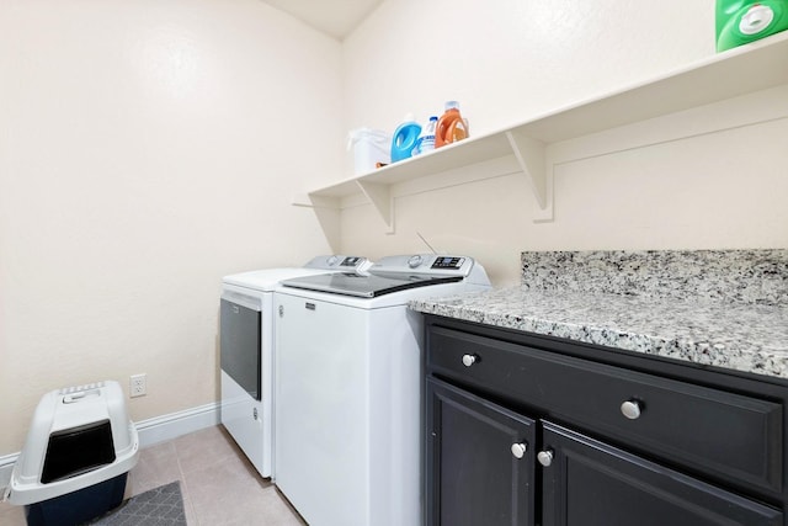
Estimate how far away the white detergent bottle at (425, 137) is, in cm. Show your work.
Opposite edges: (434, 115), (422, 153)
Actual size ~ 19.0 cm
Size in the image = sqrt((434 - 422)**2 + (153 - 115)**2) = 40 px
Focal length ~ 350 px
Depth = focal length * actual size / size in the image = 350 * 19.0 / 40 = 166.2 cm
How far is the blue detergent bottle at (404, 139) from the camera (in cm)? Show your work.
Opposite edges: (411, 116), (395, 162)
Actual size ~ 25.1 cm
Size in the image = sqrt((411 - 395)**2 + (162 - 116)**2) = 49 px
Depth = focal length * actual size / size in the image = 350 * 25.1 / 49 = 179.3 cm
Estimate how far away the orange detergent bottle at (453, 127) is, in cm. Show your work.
Opposite edges: (451, 101), (451, 143)
Actual size ~ 19.1 cm
Size in the image = 143 - 101 = 42 px
Depth = focal length * actual size / size in the image = 350 * 19.1 / 42 = 159.2 cm
